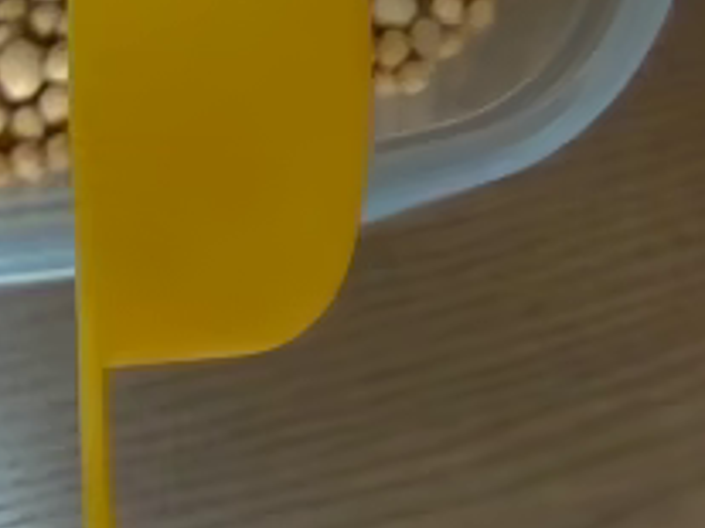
Query: The spot at pixel (389, 485) and the spot at pixel (481, 172): which is further from the camera? Format: JSON
Result: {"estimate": "spot at pixel (389, 485)"}
Query: For my depth test, please say which of the spot at pixel (454, 1) and the spot at pixel (539, 451) is the farther object. Format: JSON
Result: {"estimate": "spot at pixel (539, 451)"}
Query: i need the depth for the spot at pixel (332, 492)
Answer in m. Format: JSON
Result: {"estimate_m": 0.268}
Query: Could you tell me how far apart the spot at pixel (389, 485) and the spot at pixel (481, 172) really are, in m? Format: JSON
Result: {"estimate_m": 0.115}
Query: Let me know the depth of the spot at pixel (417, 301). Answer in m. Format: JSON
Result: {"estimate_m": 0.266}
Query: What's the depth of the spot at pixel (25, 243) in this frame, in m? Format: JSON
Result: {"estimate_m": 0.161}
